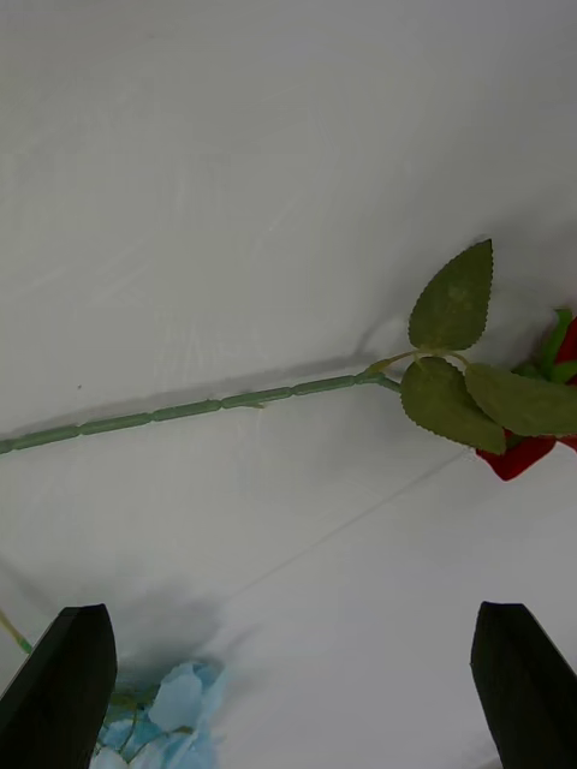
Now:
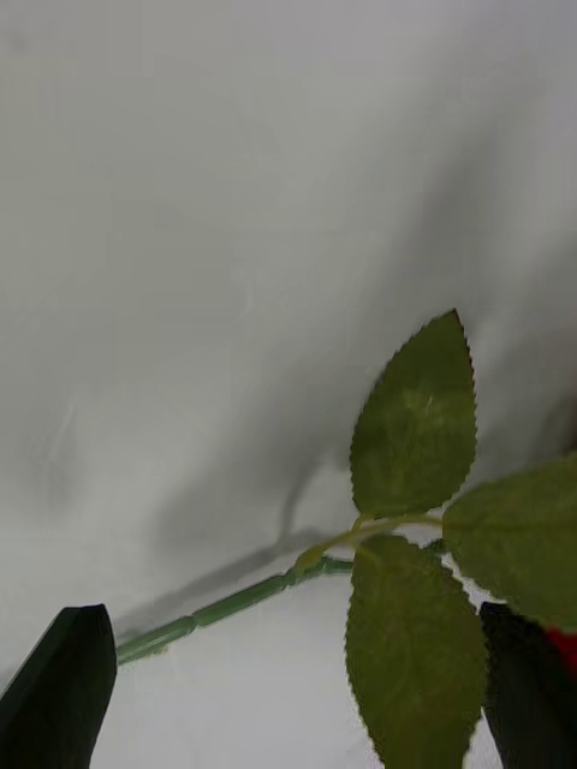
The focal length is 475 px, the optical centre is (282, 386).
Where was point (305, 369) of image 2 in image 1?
[411, 248]
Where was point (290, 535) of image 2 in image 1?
[362, 352]
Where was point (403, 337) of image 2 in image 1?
[465, 248]
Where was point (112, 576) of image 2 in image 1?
[260, 342]
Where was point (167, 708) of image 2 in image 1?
[246, 453]
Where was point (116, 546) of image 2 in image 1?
[271, 322]
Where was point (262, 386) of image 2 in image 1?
[387, 250]
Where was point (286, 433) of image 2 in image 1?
[387, 284]
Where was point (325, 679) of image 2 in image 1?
[341, 468]
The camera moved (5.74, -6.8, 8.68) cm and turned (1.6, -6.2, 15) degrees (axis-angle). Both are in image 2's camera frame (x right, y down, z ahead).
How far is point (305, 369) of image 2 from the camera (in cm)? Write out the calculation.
Same point in image 1: (411, 248)
Lens distortion: small
Without the rotation = (411, 248) rotated by (-1.6, 6.2, -15) degrees = (426, 222)
Parallax in y = 222 - 369 = -147 px
Pixels from centre = 222 - 386 = -164 px
Depth = (focal length * move down - pixels from centre * move ahead) / parallax = (475 * (-6.8) - (-164) * 8.68) / (-147) = (-3230 - (-1423.52)) / (-147) = -1806.48 / (-147) = 12.3 cm
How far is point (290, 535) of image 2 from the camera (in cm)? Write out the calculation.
Same point in image 1: (362, 352)
Lens distortion: small
Without the rotation = (362, 352) rotated by (-1.6, 6.2, -15) degrees = (405, 338)
Parallax in y = 338 - 535 = -197 px
Pixels from centre = 338 - 386 = -48 px
Depth = (focal length * move down - pixels from centre * move ahead) / parallax = (475 * (-6.8) - (-48) * 8.68) / (-197) = (-3230 - (-416.64)) / (-197) = -2813.36 / (-197) = 14.3 cm
